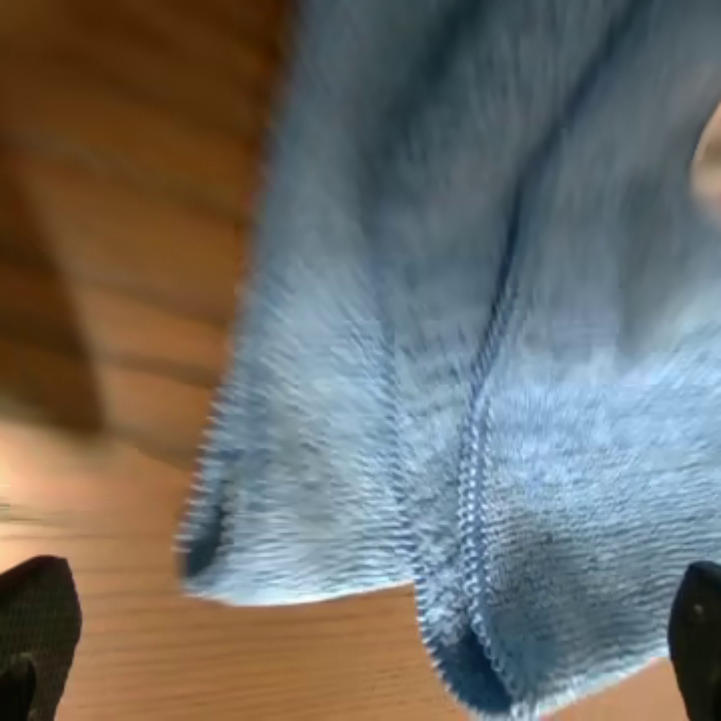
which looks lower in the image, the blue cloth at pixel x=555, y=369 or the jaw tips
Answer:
the jaw tips
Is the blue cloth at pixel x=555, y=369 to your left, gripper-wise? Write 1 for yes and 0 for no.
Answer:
0
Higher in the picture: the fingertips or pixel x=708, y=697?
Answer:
the fingertips
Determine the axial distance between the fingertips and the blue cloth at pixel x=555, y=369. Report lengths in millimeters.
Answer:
38
